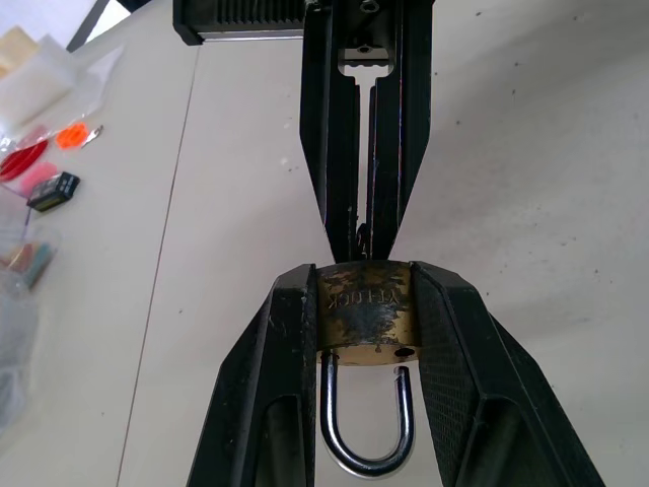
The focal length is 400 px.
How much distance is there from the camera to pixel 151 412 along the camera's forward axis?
0.644 feet

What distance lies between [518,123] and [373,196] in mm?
126

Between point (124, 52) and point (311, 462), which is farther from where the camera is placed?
point (124, 52)

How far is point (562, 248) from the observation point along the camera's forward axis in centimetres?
14.9

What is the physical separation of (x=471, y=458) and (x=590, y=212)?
12.7 cm

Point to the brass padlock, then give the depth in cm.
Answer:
(365, 309), 8.8 cm

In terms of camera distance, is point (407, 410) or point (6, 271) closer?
point (407, 410)

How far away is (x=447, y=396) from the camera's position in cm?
7.0

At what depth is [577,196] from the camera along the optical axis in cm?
15.7

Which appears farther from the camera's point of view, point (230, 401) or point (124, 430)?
point (124, 430)

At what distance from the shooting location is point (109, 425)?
204 millimetres

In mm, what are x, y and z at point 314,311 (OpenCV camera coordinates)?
(-2, 15, 88)

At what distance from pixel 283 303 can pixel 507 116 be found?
0.549 ft

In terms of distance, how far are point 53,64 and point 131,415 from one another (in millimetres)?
512

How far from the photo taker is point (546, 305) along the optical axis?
14.1cm

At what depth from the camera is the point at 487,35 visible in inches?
8.87

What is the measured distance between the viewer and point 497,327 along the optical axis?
0.236 feet

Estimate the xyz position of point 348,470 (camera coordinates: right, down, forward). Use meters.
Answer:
(0.005, 0.048, 0.084)
